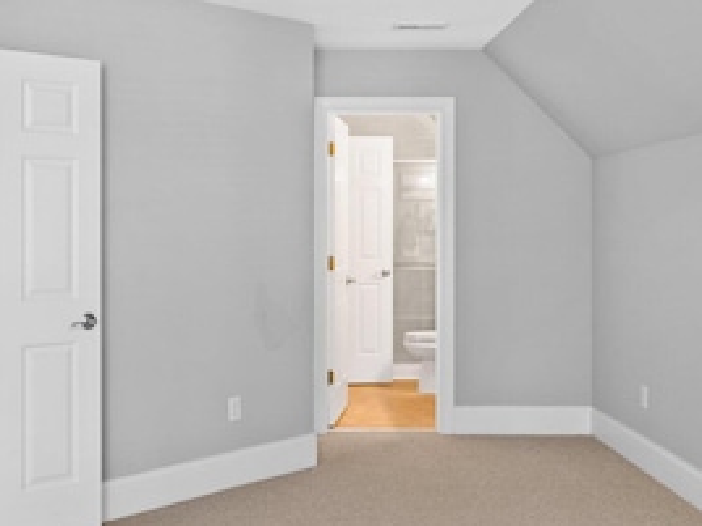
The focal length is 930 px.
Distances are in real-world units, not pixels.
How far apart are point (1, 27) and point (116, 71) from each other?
0.58 meters

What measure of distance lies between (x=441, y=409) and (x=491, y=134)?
177 centimetres

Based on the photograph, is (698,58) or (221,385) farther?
(221,385)

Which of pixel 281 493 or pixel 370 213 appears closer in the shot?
pixel 281 493

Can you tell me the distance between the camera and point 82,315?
13.0 feet

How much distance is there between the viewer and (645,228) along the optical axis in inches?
204

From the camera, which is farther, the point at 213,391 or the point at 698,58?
the point at 213,391

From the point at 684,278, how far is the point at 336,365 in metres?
2.59

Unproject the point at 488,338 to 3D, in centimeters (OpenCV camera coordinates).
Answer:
(85, 47, 598)

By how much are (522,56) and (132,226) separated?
2.50 m

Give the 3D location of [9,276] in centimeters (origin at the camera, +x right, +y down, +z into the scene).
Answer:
(-140, 5, 373)

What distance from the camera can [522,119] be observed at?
5.94 meters

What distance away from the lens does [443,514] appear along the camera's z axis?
172 inches

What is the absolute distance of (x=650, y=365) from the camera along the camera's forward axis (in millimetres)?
5133

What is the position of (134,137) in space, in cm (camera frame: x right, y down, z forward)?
(-103, -60, 433)

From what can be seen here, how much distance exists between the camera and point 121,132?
428 cm

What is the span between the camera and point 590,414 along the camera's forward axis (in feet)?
19.7

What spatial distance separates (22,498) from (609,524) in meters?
2.53

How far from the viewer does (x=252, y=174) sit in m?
4.84

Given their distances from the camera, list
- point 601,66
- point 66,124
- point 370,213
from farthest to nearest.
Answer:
point 370,213 → point 601,66 → point 66,124

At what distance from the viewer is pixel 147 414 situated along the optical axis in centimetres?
440

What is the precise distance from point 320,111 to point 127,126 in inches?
69.4

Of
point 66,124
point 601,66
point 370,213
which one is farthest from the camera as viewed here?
point 370,213
